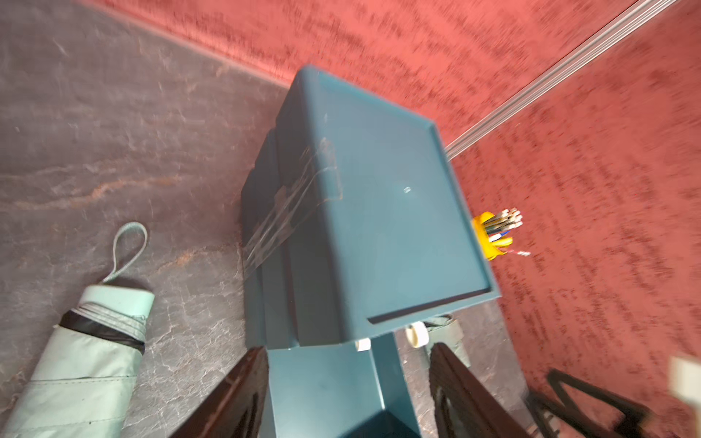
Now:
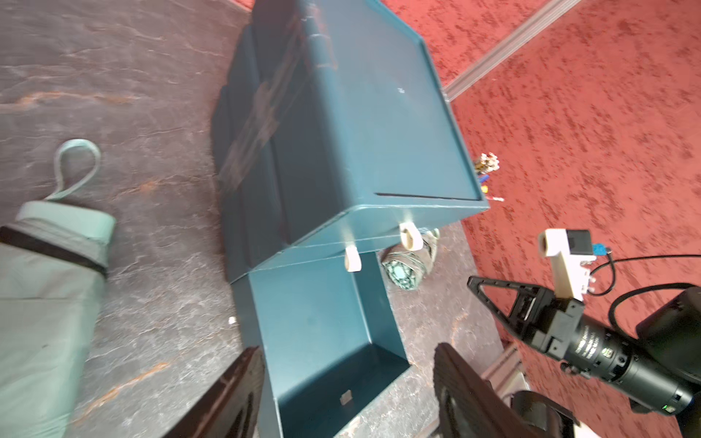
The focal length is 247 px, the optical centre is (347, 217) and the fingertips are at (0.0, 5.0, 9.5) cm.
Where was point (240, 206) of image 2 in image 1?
[260, 285]
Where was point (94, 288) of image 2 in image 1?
[133, 365]
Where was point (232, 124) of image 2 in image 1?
[257, 207]
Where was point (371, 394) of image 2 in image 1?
out of view
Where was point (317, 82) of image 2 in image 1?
[324, 215]
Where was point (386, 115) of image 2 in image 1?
[391, 223]
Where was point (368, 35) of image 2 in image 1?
[377, 143]
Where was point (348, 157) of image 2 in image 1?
[348, 289]
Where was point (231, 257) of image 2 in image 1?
[251, 326]
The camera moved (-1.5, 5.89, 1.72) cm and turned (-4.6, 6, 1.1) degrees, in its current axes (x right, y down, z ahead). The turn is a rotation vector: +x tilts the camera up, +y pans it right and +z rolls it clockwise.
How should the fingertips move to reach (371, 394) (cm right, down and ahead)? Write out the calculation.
Match in image 1: out of view, so can't triangulate
Depth by eye ≈ 28.4 cm
Right of the camera ≈ 2.7 cm
Down from the camera ≈ 19.1 cm
From the fingertips = (right, down, depth) − fingertips = (2.7, 19.1, 28.4) − (0.0, 5.0, 9.5) = (2.7, 14.1, 18.9) cm
Between the fingers? no
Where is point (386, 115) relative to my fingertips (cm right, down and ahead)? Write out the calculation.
Match in image 1: (391, 223)
Lens distortion: small, but non-square pixels can throw off triangulation
Depth by eye ≈ 18.0 cm
Right of the camera ≈ 2.9 cm
Down from the camera ≈ -7.0 cm
From the fingertips = (right, down, depth) − fingertips = (2.9, -7.0, 18.0) − (0.0, 5.0, 9.5) = (2.9, -12.0, 8.5) cm
Between the fingers? no
